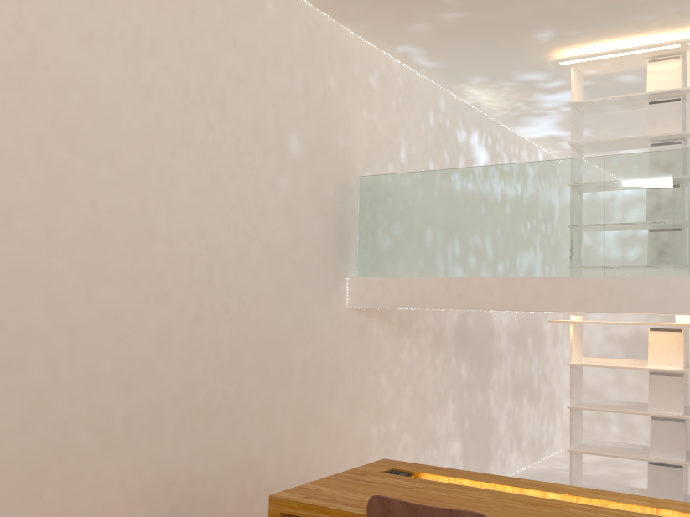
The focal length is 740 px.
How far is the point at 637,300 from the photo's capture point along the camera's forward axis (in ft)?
14.3

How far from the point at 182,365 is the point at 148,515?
0.78m

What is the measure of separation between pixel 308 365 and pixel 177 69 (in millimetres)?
2123

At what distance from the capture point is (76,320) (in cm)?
353

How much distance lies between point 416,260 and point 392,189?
56 cm

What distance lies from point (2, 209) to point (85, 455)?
1.21 metres

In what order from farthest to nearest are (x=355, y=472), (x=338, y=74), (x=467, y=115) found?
(x=467, y=115), (x=338, y=74), (x=355, y=472)

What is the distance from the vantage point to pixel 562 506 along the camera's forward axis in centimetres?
238

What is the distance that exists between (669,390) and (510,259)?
1678mm

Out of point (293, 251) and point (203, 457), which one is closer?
point (203, 457)

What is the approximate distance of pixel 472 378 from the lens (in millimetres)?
7375

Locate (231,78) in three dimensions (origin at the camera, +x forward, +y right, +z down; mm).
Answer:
(4459, -675, -1077)

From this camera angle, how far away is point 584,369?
9.73m

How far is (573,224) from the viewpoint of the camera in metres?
4.71

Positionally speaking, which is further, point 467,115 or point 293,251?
point 467,115

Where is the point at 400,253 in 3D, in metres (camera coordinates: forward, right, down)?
(5.39, 0.40, -0.04)

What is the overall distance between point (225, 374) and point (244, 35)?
6.72ft

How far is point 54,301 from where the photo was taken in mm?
3431

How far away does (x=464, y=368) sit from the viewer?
284 inches

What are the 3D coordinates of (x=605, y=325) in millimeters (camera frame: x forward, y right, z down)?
(9618, 3409, 877)

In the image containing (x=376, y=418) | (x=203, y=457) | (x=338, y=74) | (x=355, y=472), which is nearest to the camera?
(x=355, y=472)

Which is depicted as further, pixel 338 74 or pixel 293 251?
pixel 338 74

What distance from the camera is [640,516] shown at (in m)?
2.28
